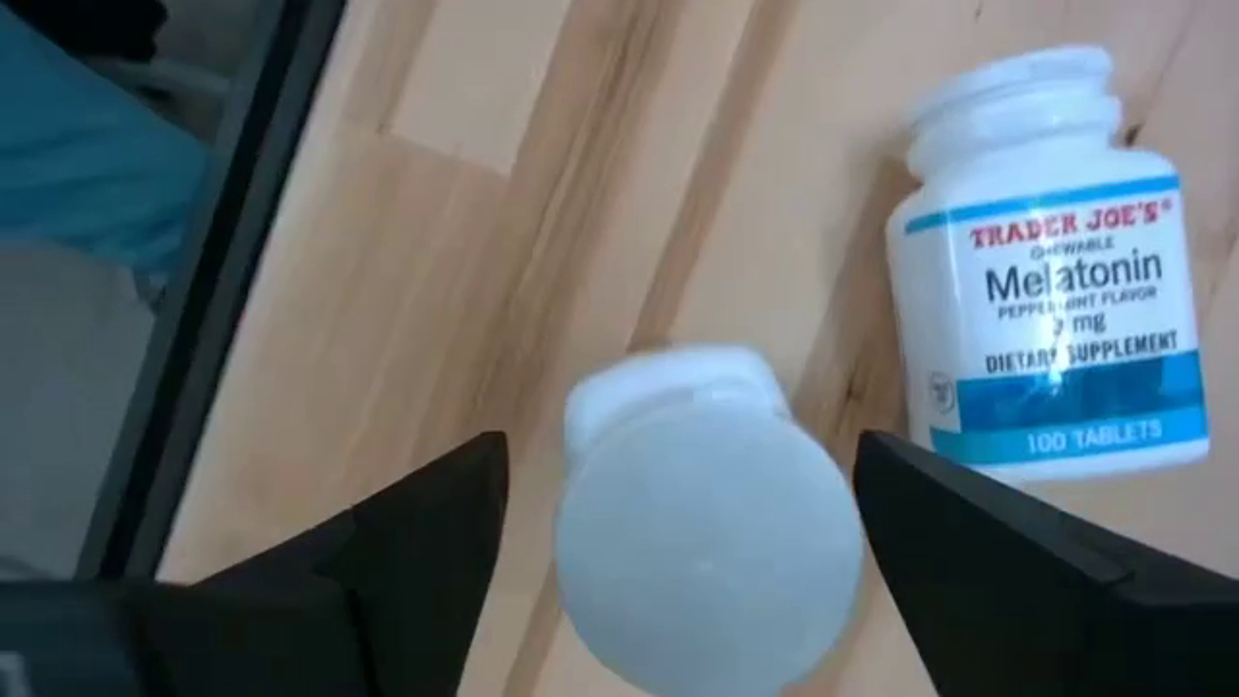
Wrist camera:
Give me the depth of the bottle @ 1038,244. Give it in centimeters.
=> 11.7 cm
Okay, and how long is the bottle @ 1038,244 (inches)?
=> 3.2 in
